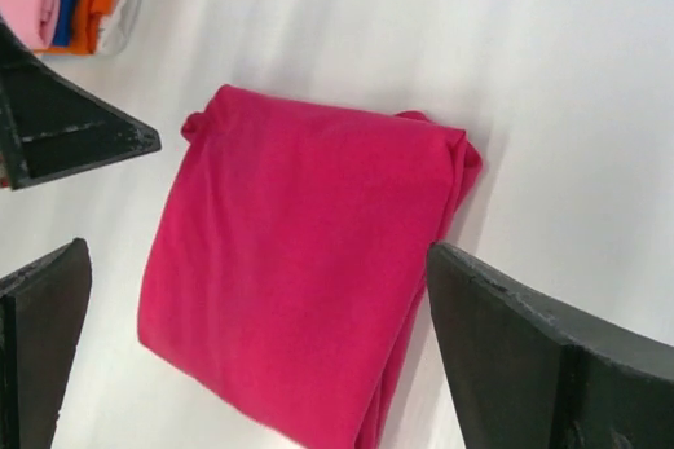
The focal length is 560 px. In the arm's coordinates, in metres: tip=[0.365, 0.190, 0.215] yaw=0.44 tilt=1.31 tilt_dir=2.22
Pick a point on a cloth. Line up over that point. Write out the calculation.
Cloth: at (318, 192)
Going straight down, the gripper lands at: (489, 323)
Offset right in the picture ≈ -0.085 m
Offset up in the picture ≈ 0.083 m
Picture right, in the arm's axes = (cos(yaw), sin(yaw)) = (cos(0.44), sin(0.44)) = (0.905, 0.426)
Picture up, in the arm's axes = (-sin(yaw), cos(yaw)) = (-0.426, 0.905)
Move = offset right * picture right + offset up * picture up = -0.085 * (0.905, 0.426) + 0.083 * (-0.426, 0.905) = (-0.112, 0.039) m
Target = tip + move = (0.365, 0.190) + (-0.112, 0.039) = (0.253, 0.229) m
Length of the move = sqrt((-0.112)^2 + 0.039^2) = 0.119 m
Lined up already (within 0.02 m)? 0.119 >= 0.02, so no
